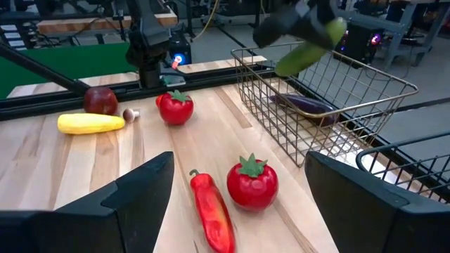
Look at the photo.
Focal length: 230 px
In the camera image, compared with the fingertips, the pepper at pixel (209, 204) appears lower.
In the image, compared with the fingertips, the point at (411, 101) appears higher.
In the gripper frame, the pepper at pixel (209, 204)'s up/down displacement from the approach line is 14 cm down.
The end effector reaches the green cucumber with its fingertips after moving 12 cm right, 3 cm up and 28 cm forward.
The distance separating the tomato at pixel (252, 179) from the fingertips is 19 cm.
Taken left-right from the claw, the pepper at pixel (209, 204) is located 3 cm left.
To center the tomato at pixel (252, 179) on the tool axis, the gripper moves 2 cm right and 11 cm down.
